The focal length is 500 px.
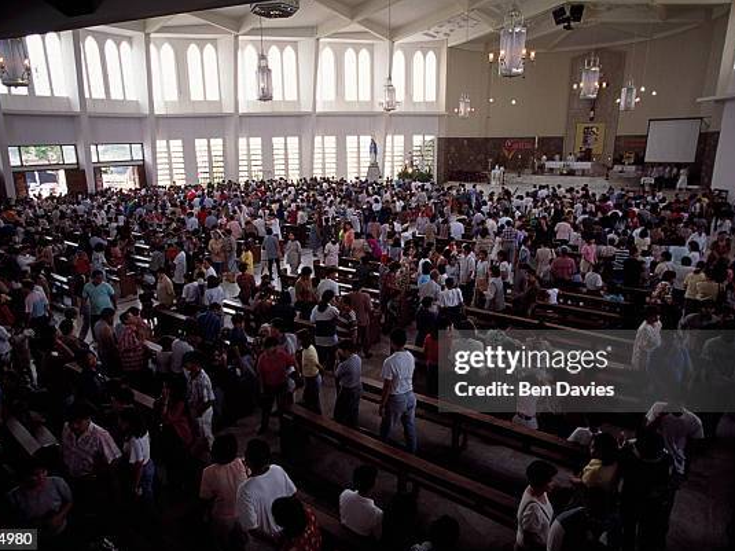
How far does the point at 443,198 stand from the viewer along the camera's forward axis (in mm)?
18493

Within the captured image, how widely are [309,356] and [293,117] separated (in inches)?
960

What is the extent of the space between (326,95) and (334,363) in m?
24.0

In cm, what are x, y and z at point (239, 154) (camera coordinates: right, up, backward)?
(-699, 662, -2713)

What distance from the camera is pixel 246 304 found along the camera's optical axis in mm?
8720

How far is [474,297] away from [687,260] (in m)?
3.57

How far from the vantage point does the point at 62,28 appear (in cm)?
547

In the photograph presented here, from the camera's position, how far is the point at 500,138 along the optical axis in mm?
30945

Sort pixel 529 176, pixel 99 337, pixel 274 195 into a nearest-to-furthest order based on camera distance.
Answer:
pixel 99 337 → pixel 274 195 → pixel 529 176

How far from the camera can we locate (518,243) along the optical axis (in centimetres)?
1062

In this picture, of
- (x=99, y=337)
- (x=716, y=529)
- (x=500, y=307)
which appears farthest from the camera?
(x=500, y=307)

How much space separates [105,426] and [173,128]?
76.5ft

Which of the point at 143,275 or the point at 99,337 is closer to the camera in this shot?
the point at 99,337

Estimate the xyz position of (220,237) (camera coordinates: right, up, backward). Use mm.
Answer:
(-3250, 850, -10950)

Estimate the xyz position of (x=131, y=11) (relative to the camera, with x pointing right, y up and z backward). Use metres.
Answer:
(-2.26, 2.52, -4.73)

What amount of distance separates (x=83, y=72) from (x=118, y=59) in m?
2.21

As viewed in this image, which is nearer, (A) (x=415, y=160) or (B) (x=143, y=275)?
(B) (x=143, y=275)

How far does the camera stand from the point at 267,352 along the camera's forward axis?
5.37m

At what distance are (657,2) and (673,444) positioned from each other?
20735mm

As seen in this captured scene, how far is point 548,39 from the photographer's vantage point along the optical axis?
2861cm

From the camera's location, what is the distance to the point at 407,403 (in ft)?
16.4

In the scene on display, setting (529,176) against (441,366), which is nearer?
(441,366)

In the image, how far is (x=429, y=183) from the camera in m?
25.3
